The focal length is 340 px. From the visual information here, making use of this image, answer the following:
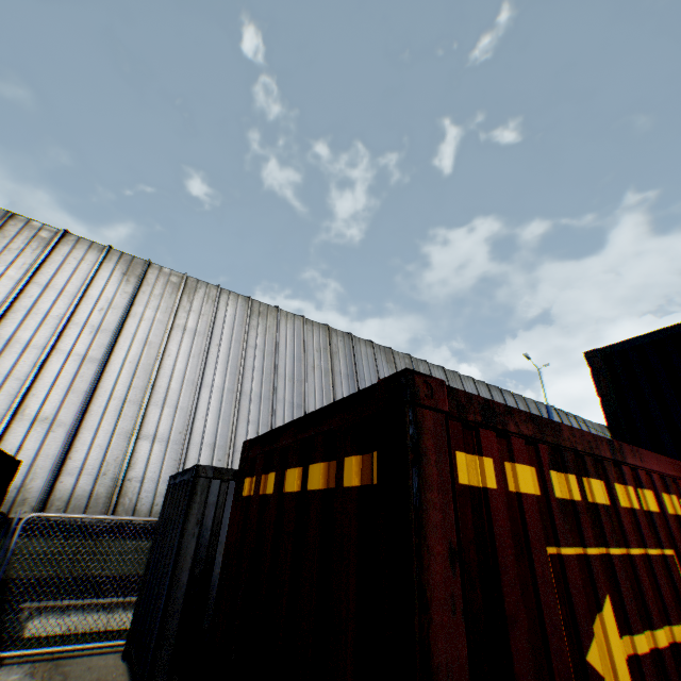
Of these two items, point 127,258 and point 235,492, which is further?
point 127,258

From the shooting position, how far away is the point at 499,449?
6.75 ft

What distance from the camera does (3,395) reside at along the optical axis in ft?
29.5

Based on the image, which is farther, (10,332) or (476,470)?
(10,332)

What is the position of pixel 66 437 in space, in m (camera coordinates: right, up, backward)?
(-7.41, -2.63, -9.20)

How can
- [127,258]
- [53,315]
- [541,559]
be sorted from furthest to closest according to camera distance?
[127,258] > [53,315] > [541,559]

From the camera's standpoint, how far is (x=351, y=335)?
18609 millimetres

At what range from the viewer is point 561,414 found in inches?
1107

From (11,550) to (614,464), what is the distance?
29.4 ft

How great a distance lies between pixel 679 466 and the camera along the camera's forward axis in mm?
3529

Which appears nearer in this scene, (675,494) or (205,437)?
(675,494)

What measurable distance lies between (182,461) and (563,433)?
34.7ft

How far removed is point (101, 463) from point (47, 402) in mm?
2278

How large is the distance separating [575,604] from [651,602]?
0.97 metres

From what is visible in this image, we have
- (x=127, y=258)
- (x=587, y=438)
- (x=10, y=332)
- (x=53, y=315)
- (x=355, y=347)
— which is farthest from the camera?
(x=355, y=347)

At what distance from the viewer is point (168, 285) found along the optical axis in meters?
13.9

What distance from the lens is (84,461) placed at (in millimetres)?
9133

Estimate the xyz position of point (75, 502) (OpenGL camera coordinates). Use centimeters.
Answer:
(-667, -408, -855)

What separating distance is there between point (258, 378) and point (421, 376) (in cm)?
1255

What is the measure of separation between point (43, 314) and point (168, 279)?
4.42 metres

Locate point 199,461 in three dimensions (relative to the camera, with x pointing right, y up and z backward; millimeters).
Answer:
(-4435, -3799, -10711)

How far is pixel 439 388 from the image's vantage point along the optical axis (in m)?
1.85

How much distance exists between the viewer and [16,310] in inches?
406
